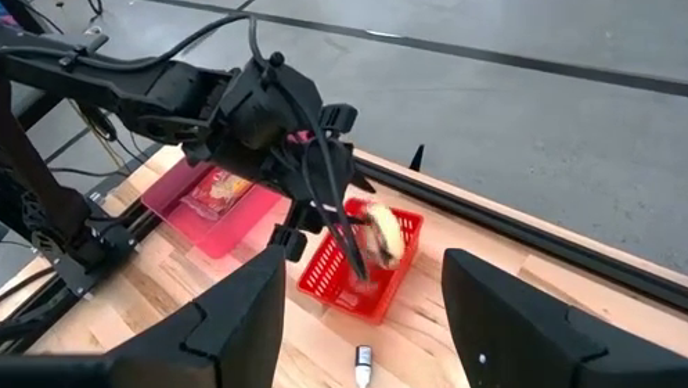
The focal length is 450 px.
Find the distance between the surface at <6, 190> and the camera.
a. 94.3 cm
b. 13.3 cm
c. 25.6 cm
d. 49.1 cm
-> a.
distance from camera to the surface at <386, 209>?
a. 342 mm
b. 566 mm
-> b.
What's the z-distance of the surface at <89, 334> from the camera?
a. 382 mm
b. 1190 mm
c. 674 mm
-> c.
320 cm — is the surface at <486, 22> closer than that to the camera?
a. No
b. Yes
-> b.
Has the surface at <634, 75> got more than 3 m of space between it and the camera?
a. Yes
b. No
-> b.
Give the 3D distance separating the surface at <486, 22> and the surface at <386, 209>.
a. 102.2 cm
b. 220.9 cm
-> b.
